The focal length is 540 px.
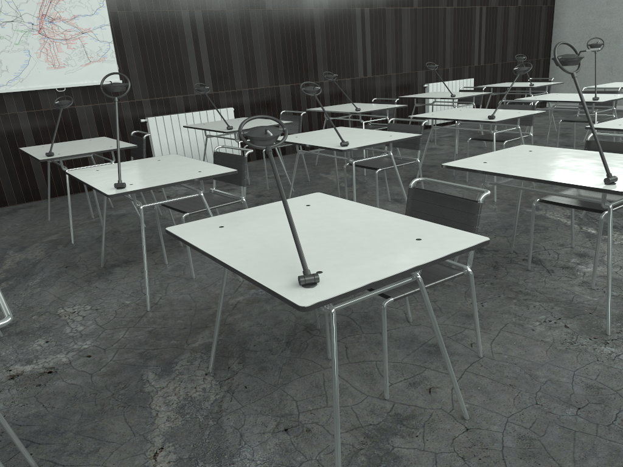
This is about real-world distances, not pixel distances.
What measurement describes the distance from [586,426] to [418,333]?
0.80 m

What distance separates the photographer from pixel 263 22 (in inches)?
256

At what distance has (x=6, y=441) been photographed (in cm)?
192

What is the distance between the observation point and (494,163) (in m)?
2.65

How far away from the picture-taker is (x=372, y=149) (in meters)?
3.86

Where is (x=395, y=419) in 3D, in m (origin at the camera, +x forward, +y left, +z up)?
(1.89, -0.30, -0.65)

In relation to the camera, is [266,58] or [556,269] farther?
[266,58]

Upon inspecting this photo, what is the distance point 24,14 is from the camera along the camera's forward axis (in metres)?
4.95

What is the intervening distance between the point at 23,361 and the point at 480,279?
7.55 ft

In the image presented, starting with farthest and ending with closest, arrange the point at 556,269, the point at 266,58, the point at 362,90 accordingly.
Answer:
the point at 362,90, the point at 266,58, the point at 556,269

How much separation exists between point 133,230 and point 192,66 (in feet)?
8.63

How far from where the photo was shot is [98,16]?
5325mm

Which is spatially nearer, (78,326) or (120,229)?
(78,326)

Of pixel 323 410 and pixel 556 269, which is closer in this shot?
pixel 323 410

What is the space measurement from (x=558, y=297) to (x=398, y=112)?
5815 millimetres

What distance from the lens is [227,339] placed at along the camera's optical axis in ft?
8.20

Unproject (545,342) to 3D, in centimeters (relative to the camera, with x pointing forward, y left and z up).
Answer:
(229, -99, -46)

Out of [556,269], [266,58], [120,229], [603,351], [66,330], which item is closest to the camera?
[603,351]

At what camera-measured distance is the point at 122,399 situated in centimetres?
211

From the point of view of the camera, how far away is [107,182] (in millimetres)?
2849

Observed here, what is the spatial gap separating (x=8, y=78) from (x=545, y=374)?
5.15m

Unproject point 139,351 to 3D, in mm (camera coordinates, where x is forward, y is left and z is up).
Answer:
(2454, 784, -535)

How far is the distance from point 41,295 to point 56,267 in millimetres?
465
